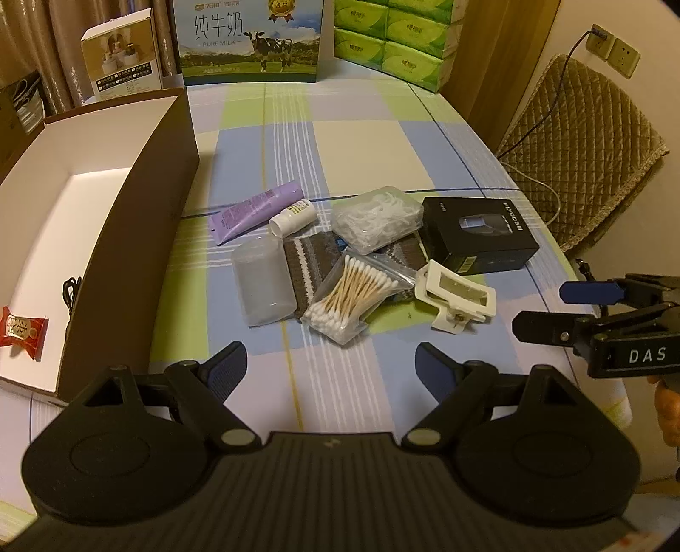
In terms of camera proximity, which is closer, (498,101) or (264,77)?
(264,77)

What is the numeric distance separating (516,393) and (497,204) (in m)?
0.32

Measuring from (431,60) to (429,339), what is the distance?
54.7 cm

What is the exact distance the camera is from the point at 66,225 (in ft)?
1.02

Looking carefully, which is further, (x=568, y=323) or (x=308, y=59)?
(x=308, y=59)

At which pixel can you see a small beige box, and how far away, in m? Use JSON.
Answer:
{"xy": [123, 55], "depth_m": 0.365}

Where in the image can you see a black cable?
(70, 292)

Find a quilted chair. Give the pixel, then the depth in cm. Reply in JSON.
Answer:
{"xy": [586, 148], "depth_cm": 57.8}

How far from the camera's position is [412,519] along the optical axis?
0.127 feet

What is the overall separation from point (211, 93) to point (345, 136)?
0.941 feet

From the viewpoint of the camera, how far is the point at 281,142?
1.400ft

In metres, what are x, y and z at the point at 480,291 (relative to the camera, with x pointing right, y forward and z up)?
(0.145, 0.284, -0.021)

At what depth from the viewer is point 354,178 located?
398 mm

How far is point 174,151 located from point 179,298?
0.516 ft

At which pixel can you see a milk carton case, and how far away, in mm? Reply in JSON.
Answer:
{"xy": [251, 40], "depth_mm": 455}

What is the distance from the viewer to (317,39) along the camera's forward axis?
464 mm

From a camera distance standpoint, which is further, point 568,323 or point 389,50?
point 389,50

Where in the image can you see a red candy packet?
(18,329)

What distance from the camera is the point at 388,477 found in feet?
0.16

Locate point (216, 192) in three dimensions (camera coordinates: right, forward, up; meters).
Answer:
(-0.143, 0.365, 0.095)

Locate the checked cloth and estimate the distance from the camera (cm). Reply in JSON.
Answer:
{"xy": [352, 144], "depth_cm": 43.9}

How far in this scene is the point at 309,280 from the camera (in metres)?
0.29

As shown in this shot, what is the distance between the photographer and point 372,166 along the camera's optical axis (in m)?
0.41
